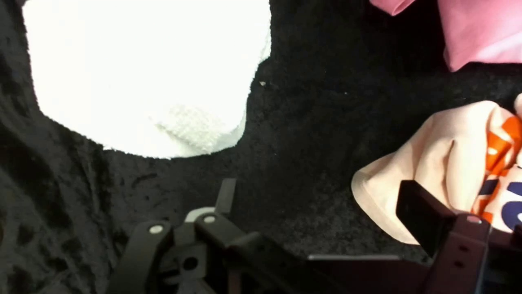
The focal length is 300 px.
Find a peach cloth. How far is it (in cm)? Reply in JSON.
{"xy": [457, 156], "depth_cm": 23.7}
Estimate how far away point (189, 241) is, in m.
0.110
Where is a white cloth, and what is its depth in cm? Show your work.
Position in the image: (144, 63)
Endpoints: (33, 79), (252, 79)
Apparent size = 252 - 33 = 219 px
Physical size: about 14.9 cm
Depth = focal length * physical size / apparent size = 300 * 14.9 / 219 = 20.4 cm
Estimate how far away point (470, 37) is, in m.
0.236
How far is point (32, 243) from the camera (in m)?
0.247
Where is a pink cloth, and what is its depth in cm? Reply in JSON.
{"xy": [481, 23], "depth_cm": 23.1}
